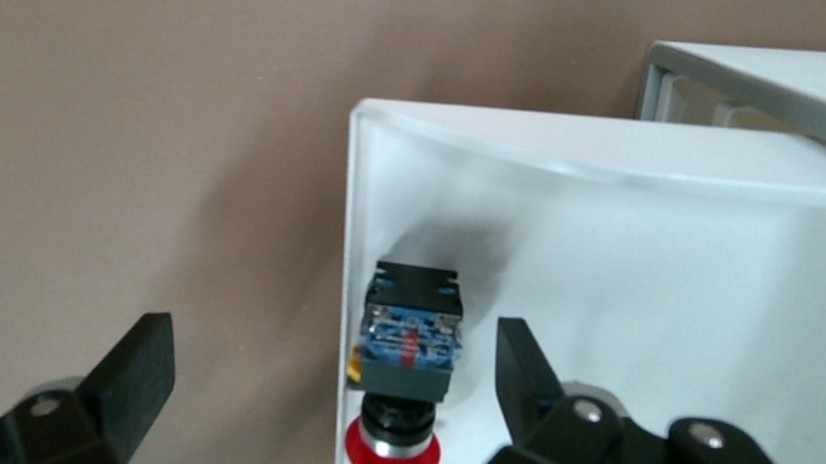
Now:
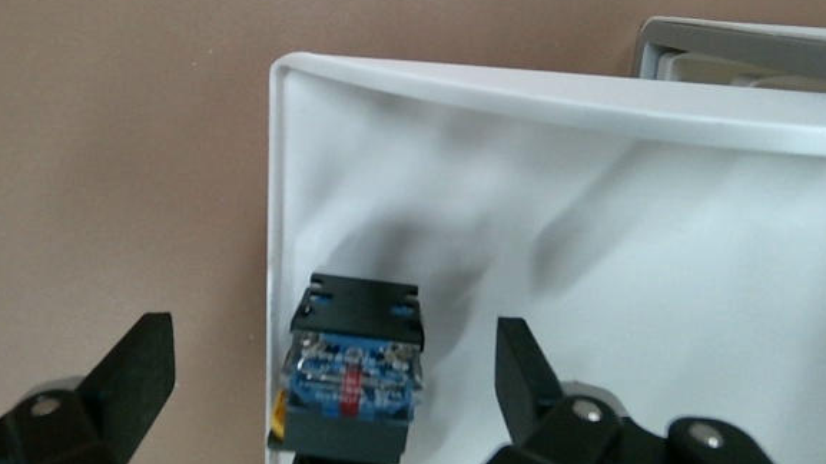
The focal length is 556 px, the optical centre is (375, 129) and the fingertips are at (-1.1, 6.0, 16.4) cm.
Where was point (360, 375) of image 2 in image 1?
[416, 337]
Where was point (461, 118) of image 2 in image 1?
[494, 159]
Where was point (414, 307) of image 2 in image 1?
[455, 287]
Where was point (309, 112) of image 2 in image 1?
[379, 144]
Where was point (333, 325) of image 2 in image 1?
[396, 300]
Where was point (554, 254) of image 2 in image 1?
[562, 252]
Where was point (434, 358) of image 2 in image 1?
[470, 325]
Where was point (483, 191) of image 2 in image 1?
[509, 204]
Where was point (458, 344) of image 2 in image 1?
[489, 314]
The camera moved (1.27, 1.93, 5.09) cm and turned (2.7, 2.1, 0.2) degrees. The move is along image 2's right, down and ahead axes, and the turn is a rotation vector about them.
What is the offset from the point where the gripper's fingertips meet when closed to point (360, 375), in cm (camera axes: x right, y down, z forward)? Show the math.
Same point in image 1: (416, 337)
Lens distortion: small
With the camera's turn undone = (416, 337) rotated by (-2.7, -2.1, -0.2) degrees = (397, 367)
Shift in x = 397 − 360 = 37 px
Pixels from centre = 397 − 375 = 22 px
Depth = (focal length × move right − pixels from centre × move ahead) / shift = (556 × 1.27 − 22 × 5.09) / 37 = (706.12 − 111.98) / 37 = 594.14 / 37 = 16.1 cm
Right of the camera = (x − centre x) × depth / focal length = (360 − 375) × 16.1 / 556 = -0.4 cm
Down from the camera = (y − centre y) × depth / focal length = (375 − 129) × 16.1 / 556 = 7.1 cm
From the fingertips = (right, down, depth) − fingertips = (-0.4, 7.1, 16.1) − (-1.1, 6.0, 16.4) = (0.7, 1.1, -0.3) cm
Between the fingers? maybe
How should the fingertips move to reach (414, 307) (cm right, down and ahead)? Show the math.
Same point in image 1: (455, 287)
Lens distortion: small
With the camera's turn undone = (455, 287) rotated by (-2.7, -2.1, -0.2) degrees = (436, 315)
Shift in x = 436 − 414 = 22 px
Pixels from centre = 436 − 375 = 61 px
Depth = (focal length × move right − pixels from centre × move ahead) / shift = (556 × 1.27 − 61 × 5.09) / 22 = (706.12 − 310.49) / 22 = 395.63 / 22 = 18.0 cm
Right of the camera = (x − centre x) × depth / focal length = (414 − 375) × 18.0 / 556 = 1.3 cm
Down from the camera = (y − centre y) × depth / focal length = (307 − 129) × 18.0 / 556 = 5.8 cm
From the fingertips = (right, down, depth) − fingertips = (1.3, 5.8, 18.0) − (-1.1, 6.0, 16.4) = (2.4, -0.2, 1.6) cm
Between the fingers? no
